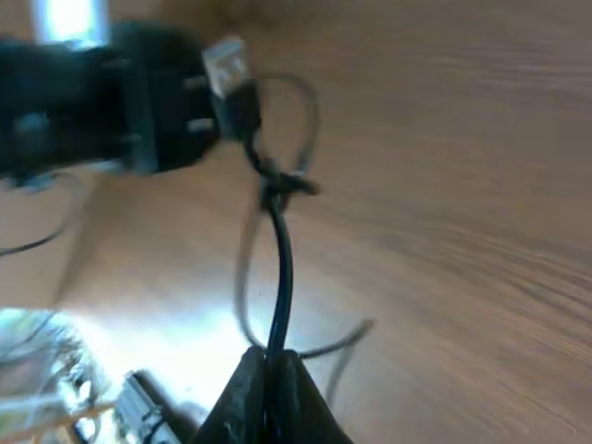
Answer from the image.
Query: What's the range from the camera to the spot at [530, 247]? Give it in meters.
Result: 0.321 meters
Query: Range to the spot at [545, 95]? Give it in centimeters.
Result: 33.5 centimeters
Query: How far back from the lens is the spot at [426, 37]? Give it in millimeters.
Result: 412 millimeters
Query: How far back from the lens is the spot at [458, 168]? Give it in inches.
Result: 14.4 inches
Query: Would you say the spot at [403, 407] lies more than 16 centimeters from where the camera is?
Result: Yes
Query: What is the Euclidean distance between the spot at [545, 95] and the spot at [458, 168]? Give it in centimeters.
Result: 8.7 centimeters
